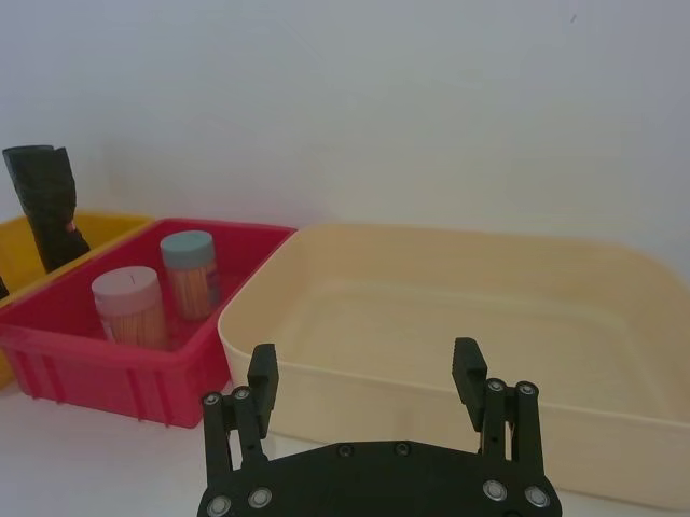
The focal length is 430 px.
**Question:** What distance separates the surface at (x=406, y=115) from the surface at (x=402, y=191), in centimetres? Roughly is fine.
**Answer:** ~8 cm.

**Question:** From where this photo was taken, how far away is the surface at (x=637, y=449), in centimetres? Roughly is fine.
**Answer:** ~23 cm.

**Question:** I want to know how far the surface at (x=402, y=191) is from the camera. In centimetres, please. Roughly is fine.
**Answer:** ~47 cm.

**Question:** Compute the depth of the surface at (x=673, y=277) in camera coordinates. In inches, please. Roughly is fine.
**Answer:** ~14 in.

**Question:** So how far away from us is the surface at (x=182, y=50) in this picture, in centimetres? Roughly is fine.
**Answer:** ~45 cm.

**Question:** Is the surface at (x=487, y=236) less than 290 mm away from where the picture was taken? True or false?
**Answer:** False.

